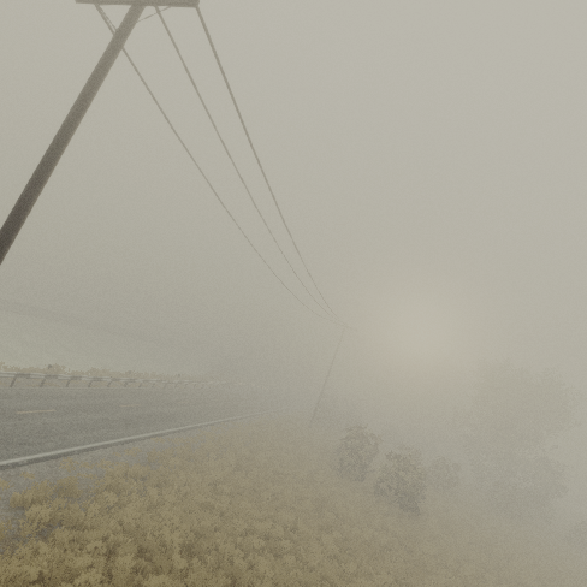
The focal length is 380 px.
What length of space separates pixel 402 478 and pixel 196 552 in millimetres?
17039

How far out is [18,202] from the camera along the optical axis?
244 inches

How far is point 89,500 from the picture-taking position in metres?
13.2

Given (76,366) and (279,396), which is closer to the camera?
(76,366)

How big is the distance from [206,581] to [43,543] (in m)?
4.31

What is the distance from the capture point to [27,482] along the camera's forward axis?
1332 cm

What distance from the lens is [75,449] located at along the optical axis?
16756 millimetres

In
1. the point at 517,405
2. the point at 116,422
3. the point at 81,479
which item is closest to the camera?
the point at 81,479

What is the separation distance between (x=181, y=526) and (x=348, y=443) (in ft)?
67.1

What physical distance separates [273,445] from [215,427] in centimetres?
451

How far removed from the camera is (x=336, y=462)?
30754mm

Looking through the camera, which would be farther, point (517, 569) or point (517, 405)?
point (517, 405)

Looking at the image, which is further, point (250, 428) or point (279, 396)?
point (279, 396)

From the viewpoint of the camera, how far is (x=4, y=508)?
1163 cm

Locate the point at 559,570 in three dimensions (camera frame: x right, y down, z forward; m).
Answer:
(15.37, 15.86, 23.83)

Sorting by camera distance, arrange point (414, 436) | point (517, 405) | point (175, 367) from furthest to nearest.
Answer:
point (414, 436), point (175, 367), point (517, 405)

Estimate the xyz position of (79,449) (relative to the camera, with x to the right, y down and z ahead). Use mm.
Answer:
(-9045, 6527, 16968)

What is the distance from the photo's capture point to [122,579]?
33.3 feet
